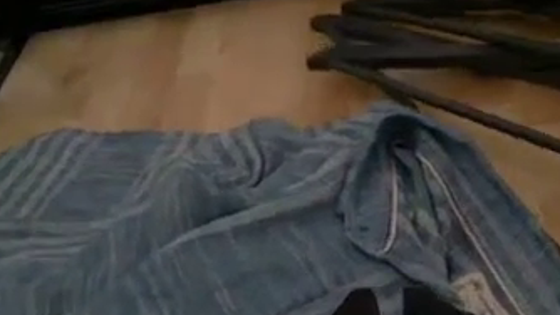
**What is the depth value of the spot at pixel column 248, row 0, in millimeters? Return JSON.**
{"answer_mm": 629}

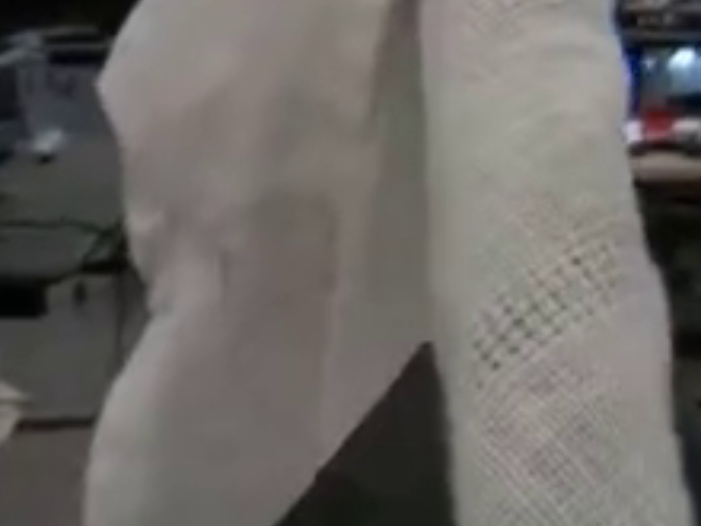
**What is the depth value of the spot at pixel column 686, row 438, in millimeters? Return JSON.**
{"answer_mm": 79}

